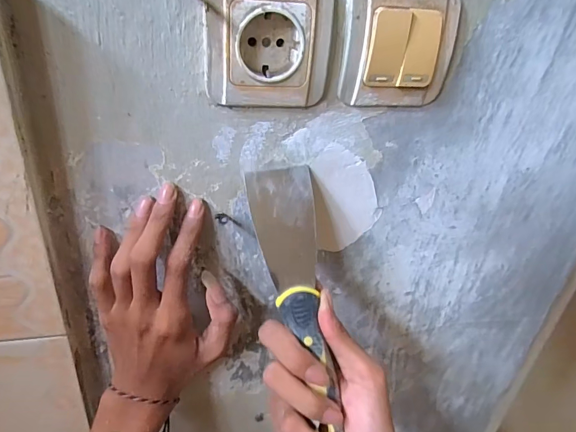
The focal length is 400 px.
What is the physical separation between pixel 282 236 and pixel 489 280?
258mm

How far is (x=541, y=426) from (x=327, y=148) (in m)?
1.361

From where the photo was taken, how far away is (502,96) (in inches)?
12.38

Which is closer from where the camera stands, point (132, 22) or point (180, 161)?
point (132, 22)

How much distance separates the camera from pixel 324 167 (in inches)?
12.22

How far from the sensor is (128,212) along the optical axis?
0.294 meters

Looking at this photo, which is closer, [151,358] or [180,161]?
[180,161]

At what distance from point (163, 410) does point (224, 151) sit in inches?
8.70

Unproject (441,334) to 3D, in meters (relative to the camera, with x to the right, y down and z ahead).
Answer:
(0.172, 0.132, 0.450)

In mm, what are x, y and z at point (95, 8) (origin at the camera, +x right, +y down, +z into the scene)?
(-111, -121, 225)

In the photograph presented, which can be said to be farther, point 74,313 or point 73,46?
point 74,313

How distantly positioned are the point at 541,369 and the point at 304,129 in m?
1.229

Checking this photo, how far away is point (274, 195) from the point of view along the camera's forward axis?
0.970ft

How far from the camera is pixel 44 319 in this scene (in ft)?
0.973

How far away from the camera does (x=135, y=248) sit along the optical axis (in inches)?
10.92

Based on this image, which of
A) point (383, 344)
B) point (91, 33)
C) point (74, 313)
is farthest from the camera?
point (383, 344)

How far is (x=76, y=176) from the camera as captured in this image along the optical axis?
10.72 inches

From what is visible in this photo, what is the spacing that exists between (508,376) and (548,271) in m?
0.176

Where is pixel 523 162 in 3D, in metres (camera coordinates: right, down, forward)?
(0.210, -0.048, 0.352)

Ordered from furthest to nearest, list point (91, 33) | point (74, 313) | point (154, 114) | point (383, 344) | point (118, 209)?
1. point (383, 344)
2. point (74, 313)
3. point (118, 209)
4. point (154, 114)
5. point (91, 33)

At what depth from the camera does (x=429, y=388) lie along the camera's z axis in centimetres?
50.5

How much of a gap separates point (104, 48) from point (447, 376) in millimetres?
506

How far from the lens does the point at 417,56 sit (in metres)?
0.266
